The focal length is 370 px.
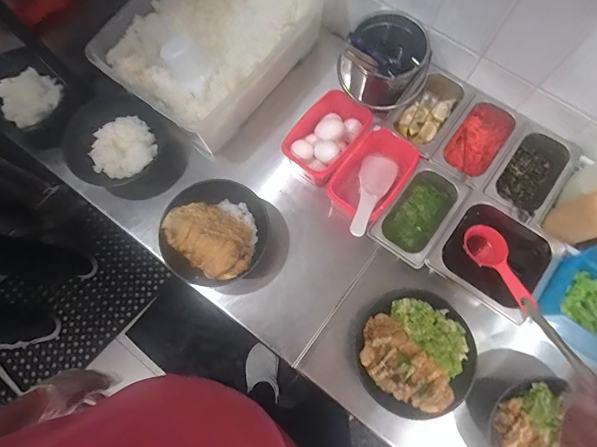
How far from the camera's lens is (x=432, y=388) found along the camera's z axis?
559 mm

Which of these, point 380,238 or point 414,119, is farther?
point 414,119

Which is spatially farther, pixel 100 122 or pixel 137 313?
pixel 137 313

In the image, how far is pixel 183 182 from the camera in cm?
73.2

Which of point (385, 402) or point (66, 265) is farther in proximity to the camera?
point (66, 265)

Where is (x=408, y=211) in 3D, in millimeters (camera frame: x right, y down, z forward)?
(202, -23, 685)

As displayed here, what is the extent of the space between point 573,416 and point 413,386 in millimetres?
238

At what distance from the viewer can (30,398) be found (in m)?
0.55

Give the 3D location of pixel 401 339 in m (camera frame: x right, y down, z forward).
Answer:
(0.158, 0.178, 0.569)

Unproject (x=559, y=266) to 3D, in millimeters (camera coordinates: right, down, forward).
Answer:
(417, 69, 591)

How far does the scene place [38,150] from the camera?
755mm

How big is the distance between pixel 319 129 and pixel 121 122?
0.37 meters

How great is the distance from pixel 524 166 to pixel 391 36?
34.5cm

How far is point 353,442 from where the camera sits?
1238mm

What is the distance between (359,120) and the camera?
70.0 cm

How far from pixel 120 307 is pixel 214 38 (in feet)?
3.70

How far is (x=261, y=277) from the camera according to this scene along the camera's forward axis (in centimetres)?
67.1

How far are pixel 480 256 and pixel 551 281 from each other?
0.354 feet

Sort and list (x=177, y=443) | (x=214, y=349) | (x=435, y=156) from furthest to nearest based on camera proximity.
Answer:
(x=214, y=349) → (x=435, y=156) → (x=177, y=443)

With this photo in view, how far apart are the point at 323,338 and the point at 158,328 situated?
991mm

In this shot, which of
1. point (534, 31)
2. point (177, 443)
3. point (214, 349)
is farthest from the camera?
point (214, 349)

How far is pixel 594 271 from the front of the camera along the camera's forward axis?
62.8cm

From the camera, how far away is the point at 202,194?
65.4 cm
